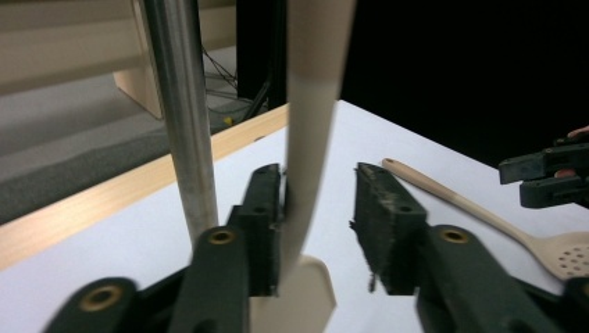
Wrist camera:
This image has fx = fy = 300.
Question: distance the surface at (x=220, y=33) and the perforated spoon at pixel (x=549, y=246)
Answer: Around 1804 millimeters.

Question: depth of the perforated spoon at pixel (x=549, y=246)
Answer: 377 millimeters, roughly.

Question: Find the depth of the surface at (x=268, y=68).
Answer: Maybe 1586 millimeters.

